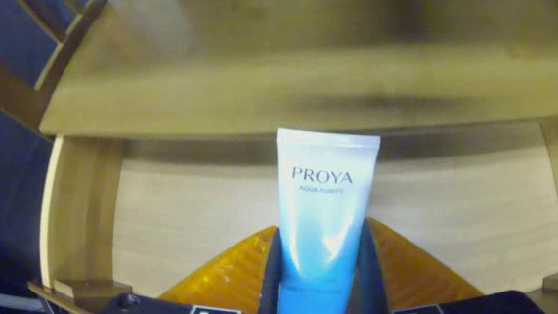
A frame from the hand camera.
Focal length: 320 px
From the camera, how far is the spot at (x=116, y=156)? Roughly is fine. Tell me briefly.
From where the picture was taken, the spot at (x=116, y=156) is about 33 centimeters away.
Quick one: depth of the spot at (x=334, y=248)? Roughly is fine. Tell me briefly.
The spot at (x=334, y=248) sits 13 centimeters from the camera.
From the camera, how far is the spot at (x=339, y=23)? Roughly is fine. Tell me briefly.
The spot at (x=339, y=23) is at a depth of 21 centimeters.
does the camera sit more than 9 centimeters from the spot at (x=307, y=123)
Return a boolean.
True
